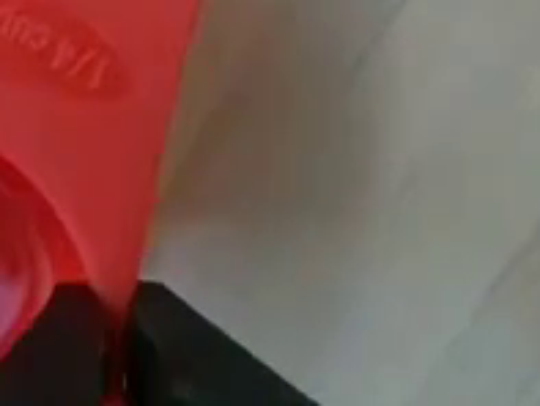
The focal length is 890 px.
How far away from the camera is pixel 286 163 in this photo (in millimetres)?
130

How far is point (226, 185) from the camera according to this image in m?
0.130

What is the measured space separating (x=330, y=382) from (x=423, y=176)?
3.4 cm

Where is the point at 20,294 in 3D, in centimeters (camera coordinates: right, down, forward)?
(-3.4, 1.3, 11.8)

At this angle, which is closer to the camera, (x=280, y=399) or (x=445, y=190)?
(x=280, y=399)

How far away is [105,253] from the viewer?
0.097 metres

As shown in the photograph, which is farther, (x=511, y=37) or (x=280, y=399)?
(x=511, y=37)

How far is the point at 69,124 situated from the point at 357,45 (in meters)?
0.046

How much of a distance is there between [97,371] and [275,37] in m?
0.061

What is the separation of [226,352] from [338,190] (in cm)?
4.9

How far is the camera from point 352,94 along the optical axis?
0.128 meters

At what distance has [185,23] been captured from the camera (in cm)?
9.8

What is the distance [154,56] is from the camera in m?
0.098

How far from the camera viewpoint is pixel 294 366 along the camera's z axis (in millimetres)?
139

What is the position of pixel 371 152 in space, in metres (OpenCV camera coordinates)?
(0.013, -0.007, 0.130)

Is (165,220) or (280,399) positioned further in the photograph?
(165,220)

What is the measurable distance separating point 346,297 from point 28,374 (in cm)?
6.8

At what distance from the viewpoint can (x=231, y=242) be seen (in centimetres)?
13.2

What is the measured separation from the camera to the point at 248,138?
128 mm

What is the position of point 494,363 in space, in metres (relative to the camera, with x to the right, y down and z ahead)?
(0.031, 0.023, 0.141)
